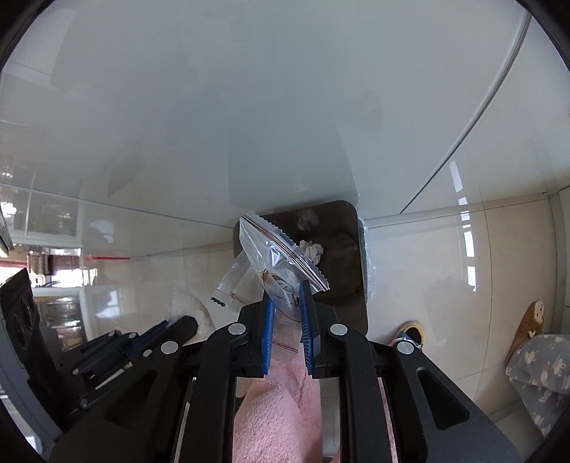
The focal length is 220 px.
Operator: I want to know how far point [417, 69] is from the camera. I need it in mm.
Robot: 67 mm
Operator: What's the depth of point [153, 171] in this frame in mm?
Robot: 147 mm
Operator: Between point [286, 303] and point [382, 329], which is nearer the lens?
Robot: Point [286, 303]
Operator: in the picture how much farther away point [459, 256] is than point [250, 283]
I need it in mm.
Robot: 354 mm
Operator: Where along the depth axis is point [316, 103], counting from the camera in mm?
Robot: 100 mm
